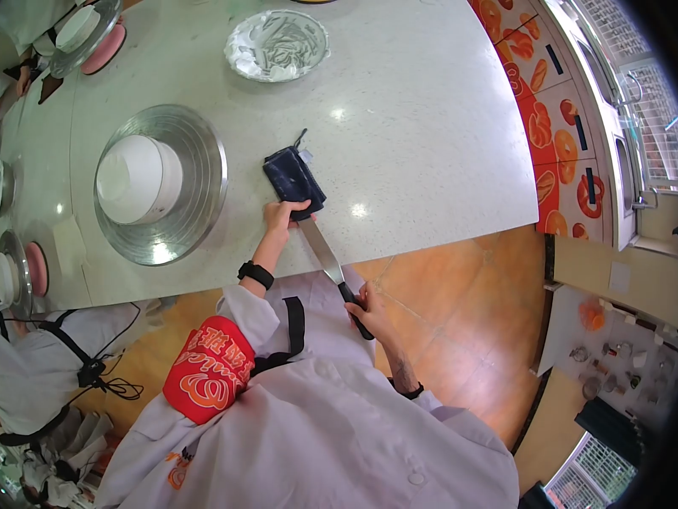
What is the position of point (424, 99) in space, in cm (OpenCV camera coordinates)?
(22.8, -38.3, 54.8)

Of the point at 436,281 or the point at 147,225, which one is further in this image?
the point at 436,281

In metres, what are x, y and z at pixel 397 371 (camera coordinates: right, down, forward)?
(0.108, 0.204, 0.420)

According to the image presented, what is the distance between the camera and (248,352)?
323mm

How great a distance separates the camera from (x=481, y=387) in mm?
1736

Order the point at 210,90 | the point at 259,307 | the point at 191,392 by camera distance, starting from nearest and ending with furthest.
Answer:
the point at 191,392, the point at 259,307, the point at 210,90

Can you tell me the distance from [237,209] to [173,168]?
0.19 meters

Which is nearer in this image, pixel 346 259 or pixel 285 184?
pixel 285 184

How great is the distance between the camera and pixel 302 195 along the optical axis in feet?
1.68

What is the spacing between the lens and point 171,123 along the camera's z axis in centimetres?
34.5

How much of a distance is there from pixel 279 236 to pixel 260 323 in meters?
0.17

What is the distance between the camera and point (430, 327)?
5.177 ft

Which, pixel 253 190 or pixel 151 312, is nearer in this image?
pixel 253 190

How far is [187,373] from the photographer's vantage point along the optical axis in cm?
24.1

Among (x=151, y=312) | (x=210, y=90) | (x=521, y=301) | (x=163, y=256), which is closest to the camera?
(x=163, y=256)

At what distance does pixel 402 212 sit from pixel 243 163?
36.5 cm

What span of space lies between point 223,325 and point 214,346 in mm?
40

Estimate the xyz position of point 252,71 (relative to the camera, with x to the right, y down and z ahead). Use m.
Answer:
(-0.168, -0.382, 0.422)

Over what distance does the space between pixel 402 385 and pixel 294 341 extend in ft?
0.68

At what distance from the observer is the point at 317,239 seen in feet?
1.67

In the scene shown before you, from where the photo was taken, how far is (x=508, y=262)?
1603 mm

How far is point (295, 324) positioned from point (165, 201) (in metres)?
0.29

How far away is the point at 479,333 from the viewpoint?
1646 millimetres
